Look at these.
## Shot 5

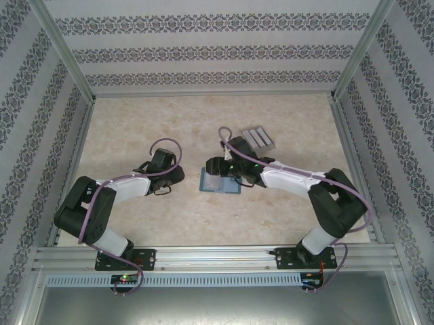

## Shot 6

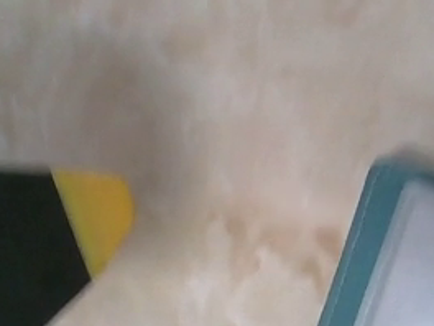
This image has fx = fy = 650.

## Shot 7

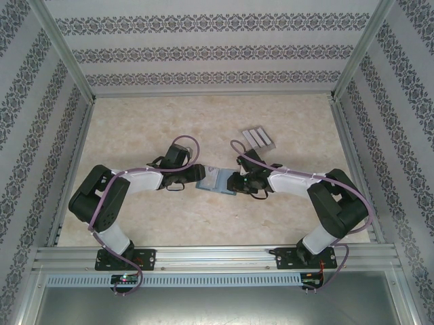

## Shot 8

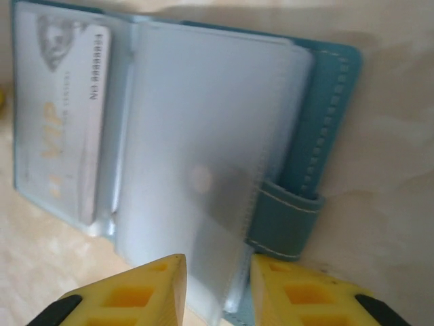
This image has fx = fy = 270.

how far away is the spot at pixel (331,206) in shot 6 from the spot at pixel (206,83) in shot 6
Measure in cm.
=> 7.1 centimeters
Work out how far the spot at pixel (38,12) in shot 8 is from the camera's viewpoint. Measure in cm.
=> 11.3 centimeters
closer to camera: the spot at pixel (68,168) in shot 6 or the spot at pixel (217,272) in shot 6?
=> the spot at pixel (217,272) in shot 6
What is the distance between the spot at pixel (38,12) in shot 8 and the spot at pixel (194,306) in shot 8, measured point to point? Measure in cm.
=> 13.9 centimeters
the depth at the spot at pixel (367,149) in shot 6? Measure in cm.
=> 19.0 centimeters
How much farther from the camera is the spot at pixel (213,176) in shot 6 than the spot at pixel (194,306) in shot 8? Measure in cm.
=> 12.2 centimeters
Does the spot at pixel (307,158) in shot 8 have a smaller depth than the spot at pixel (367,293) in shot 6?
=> yes
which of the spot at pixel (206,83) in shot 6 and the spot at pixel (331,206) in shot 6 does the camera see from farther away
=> the spot at pixel (206,83) in shot 6
